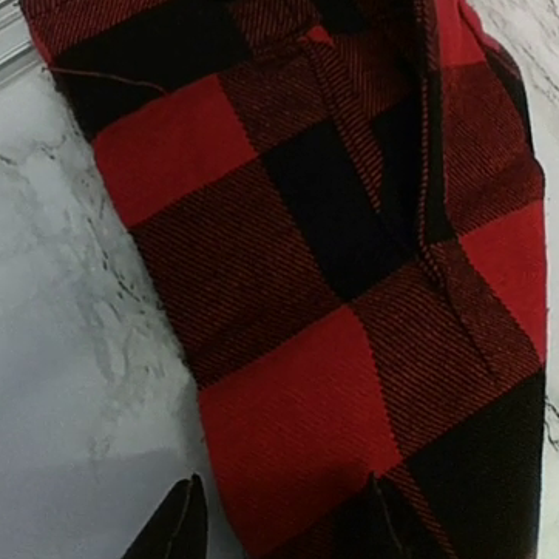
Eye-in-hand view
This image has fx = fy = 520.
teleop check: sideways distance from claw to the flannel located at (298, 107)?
right by 0.3 centimeters
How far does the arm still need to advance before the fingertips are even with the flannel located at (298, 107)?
~4.8 centimeters
